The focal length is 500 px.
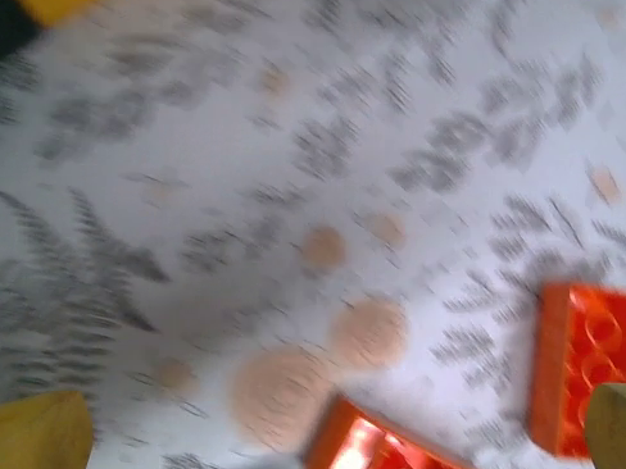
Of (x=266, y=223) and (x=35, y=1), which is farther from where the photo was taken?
(x=266, y=223)

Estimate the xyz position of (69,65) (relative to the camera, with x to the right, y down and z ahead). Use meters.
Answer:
(-0.093, -0.065, 0.192)

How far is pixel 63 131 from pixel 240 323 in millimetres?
99

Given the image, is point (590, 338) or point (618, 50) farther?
point (618, 50)

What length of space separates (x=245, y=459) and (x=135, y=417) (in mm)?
44

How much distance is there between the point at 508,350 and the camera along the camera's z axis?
0.201 meters

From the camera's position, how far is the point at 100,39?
19.4 cm

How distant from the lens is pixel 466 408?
0.197 metres

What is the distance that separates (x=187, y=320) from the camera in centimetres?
19.0

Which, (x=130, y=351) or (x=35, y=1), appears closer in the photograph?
(x=35, y=1)

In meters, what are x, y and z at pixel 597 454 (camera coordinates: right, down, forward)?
(0.052, 0.040, 0.090)

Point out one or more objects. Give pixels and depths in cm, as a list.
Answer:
- orange brick (586, 362): 18.2 cm

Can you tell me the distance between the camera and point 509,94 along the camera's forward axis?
20.9cm

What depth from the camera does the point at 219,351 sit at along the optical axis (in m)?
0.190

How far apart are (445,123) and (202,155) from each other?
0.328 ft

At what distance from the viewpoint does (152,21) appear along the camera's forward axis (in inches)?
7.75

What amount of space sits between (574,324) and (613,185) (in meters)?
0.069

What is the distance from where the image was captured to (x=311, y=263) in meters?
0.196
